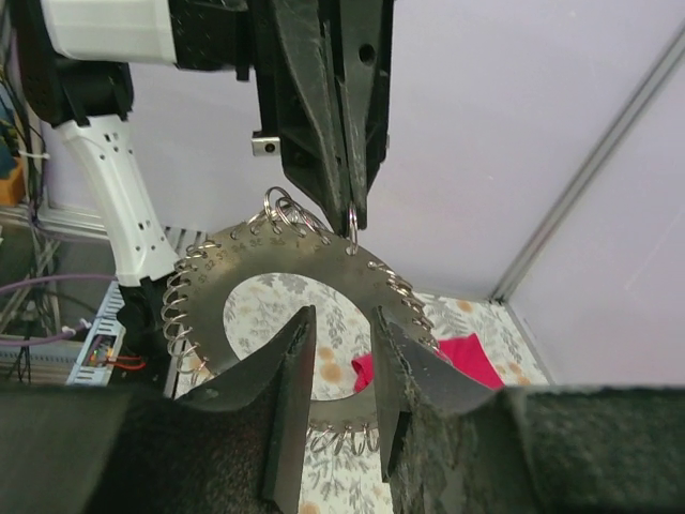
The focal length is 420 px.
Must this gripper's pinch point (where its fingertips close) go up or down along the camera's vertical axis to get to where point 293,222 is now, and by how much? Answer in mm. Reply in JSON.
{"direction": "up", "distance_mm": 34}

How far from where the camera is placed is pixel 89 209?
0.787 metres

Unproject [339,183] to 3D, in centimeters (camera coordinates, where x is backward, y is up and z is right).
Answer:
(-17.8, 3.3, -0.3)

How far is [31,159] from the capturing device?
698 mm

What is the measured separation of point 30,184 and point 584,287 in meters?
1.059

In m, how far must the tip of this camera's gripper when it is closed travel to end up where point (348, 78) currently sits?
0.107

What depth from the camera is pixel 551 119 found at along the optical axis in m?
0.795

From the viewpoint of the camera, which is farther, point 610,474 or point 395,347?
point 395,347

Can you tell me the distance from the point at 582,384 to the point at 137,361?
31.23 inches

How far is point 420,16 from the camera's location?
65.8cm

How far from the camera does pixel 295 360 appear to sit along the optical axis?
0.096m

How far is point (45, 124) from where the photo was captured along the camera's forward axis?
0.682m

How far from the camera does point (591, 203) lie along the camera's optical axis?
0.860 meters

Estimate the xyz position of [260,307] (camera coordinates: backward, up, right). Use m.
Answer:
(-0.748, -0.082, -0.153)

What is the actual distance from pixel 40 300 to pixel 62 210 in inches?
9.02

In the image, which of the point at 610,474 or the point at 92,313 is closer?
the point at 610,474

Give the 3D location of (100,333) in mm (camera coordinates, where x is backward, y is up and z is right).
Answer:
(-603, -104, -357)

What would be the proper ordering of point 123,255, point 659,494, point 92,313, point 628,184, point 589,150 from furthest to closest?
point 589,150, point 628,184, point 92,313, point 123,255, point 659,494

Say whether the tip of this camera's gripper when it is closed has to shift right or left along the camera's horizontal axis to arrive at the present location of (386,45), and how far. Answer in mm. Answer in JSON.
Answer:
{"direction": "right", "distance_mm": 22}

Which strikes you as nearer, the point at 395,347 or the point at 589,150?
the point at 395,347

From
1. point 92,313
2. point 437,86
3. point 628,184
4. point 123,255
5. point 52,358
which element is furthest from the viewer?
point 628,184

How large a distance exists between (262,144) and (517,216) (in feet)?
2.684

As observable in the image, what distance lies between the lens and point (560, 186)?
2.934 ft

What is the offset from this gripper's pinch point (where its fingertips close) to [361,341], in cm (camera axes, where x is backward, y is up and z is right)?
(-61.3, -12.5, 2.8)

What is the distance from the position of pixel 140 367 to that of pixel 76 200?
39.5cm

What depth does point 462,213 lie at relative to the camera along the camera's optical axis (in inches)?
35.84

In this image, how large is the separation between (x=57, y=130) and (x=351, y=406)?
45.7 centimetres
